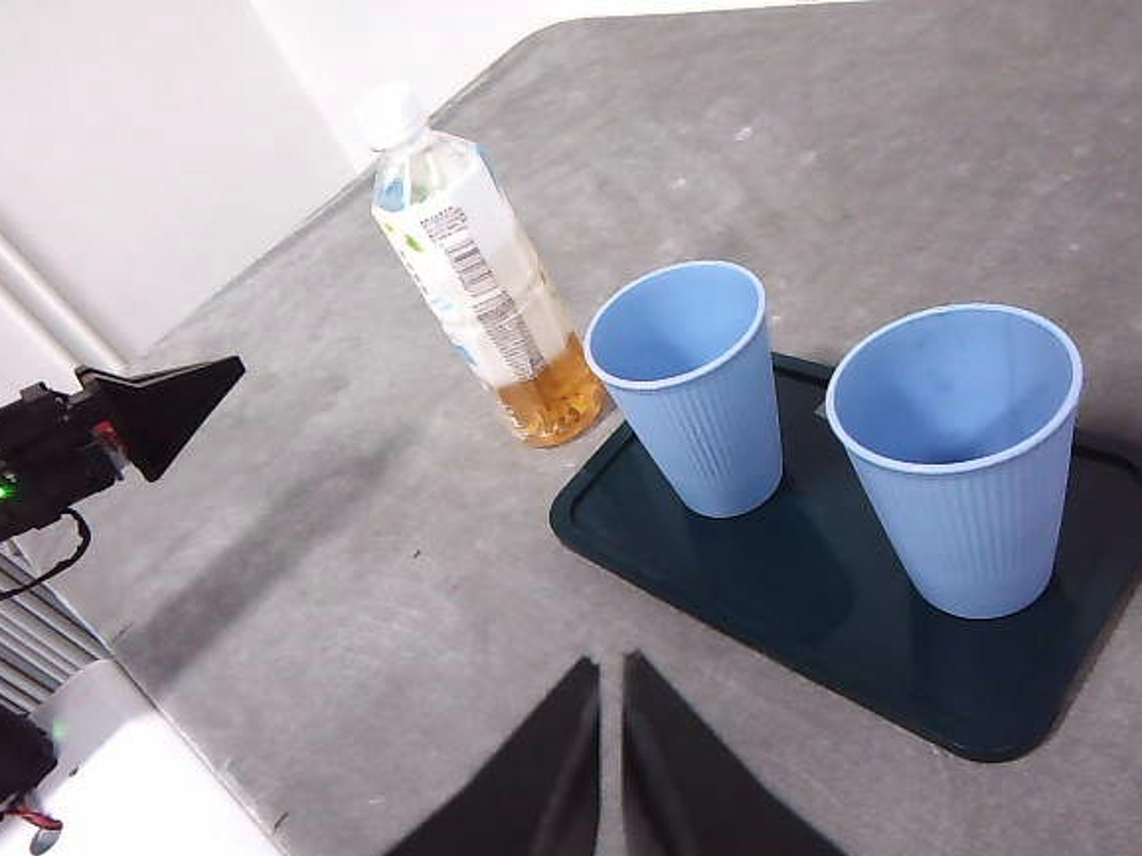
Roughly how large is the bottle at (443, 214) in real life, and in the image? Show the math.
Real span: about 20.8 cm
Endpoints: (376, 89), (565, 439)
Span in the image = sqrt((565 - 376)^2 + (439 - 89)^2) = 398 px
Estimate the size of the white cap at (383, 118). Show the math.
Real span: about 2.9 cm
Endpoints: (362, 131), (418, 98)
Span in the image = sqrt((418 - 362)^2 + (131 - 98)^2) = 65 px
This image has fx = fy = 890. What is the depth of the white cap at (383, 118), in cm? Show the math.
Distance = focal length * real span / span in the image = 890 * 2.9 / 65 = 39.7 cm
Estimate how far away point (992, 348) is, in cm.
33.3
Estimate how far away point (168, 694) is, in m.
0.509
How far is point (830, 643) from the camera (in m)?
0.377
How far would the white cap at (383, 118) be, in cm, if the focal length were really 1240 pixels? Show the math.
Distance = focal length * real span / span in the image = 1240 * 2.9 / 65 = 55.3 cm
